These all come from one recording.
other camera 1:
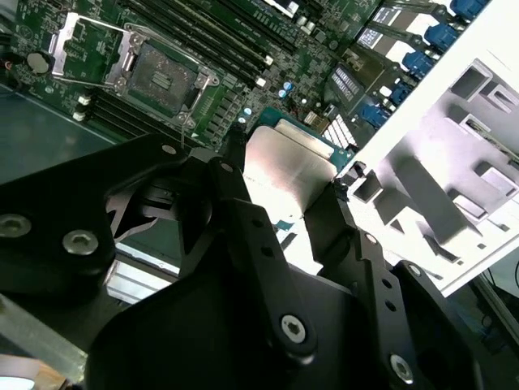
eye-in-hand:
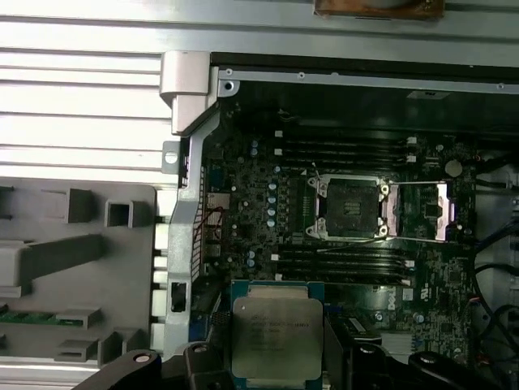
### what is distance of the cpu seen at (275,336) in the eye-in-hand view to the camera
Around 0.150 m.

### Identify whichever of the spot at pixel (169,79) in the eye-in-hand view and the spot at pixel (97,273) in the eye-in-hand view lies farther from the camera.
The spot at pixel (97,273) in the eye-in-hand view.

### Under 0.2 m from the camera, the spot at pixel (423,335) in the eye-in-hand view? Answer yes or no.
No.

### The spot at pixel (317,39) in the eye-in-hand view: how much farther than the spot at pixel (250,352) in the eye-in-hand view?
Around 0.245 m.

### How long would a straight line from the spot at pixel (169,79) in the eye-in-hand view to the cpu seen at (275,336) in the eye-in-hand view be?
Around 0.177 m.

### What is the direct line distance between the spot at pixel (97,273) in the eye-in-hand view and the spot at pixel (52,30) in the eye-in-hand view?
Around 0.305 m.

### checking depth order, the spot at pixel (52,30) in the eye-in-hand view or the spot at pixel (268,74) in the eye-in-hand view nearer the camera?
The spot at pixel (268,74) in the eye-in-hand view.

